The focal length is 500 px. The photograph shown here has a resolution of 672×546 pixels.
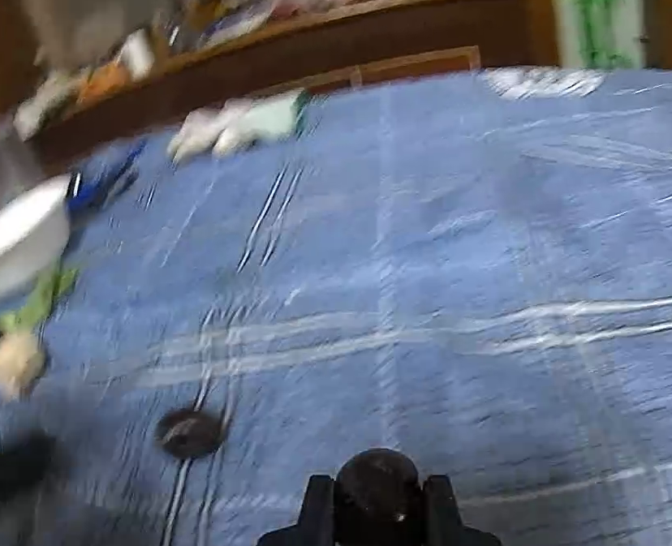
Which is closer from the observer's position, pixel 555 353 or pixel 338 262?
pixel 555 353

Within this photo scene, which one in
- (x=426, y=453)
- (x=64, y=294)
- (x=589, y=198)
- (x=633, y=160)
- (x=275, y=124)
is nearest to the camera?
(x=426, y=453)

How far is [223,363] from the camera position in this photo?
0.735 ft

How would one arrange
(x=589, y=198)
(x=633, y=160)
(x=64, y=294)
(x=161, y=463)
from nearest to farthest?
(x=161, y=463) → (x=589, y=198) → (x=633, y=160) → (x=64, y=294)

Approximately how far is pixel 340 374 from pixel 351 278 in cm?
6.4

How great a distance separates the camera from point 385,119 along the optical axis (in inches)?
17.09

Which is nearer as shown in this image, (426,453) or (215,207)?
(426,453)

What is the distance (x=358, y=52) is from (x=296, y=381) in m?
0.71

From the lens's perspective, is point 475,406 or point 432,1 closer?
point 475,406

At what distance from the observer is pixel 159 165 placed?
53.1 cm

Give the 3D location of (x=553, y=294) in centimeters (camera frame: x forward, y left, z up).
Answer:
(20.2, -9.4, -0.7)

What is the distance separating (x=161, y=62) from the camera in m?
0.89

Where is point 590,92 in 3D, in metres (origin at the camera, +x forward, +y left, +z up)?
(0.389, -0.221, 0.173)

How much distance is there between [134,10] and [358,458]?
1190 millimetres

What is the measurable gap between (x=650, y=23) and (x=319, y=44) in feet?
2.01

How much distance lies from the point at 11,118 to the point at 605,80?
0.62 meters

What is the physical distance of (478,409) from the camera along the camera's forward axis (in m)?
0.17

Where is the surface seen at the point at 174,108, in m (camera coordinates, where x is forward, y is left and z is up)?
(0.864, 0.299, 0.314)

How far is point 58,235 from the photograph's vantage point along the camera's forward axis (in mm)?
407

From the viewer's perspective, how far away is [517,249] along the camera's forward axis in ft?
0.76

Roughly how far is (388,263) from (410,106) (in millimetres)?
251

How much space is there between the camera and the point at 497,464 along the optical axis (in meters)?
0.15

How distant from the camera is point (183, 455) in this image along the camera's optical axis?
183mm
